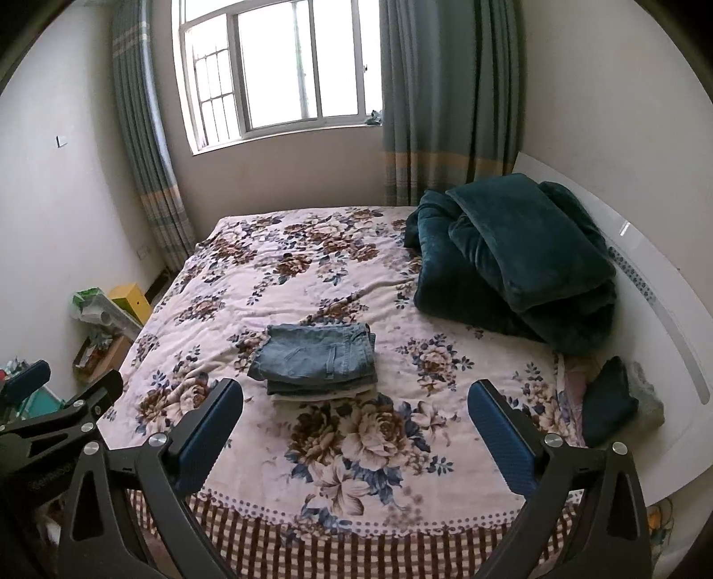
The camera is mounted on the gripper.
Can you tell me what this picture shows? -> A bedroom seen from a robot's camera, with folded denim lying on a floral bedspread, a dark teal blanket heaped to one side, and a bright curtained window behind.
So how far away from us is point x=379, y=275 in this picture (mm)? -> 1096
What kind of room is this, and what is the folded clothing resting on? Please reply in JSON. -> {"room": "bedroom", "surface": "bed with a floral cover"}
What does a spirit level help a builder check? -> Whether a surface is level or plumb
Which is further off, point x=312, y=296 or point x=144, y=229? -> point x=144, y=229
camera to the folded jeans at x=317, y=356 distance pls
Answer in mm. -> 699
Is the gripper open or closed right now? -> The gripper is open.
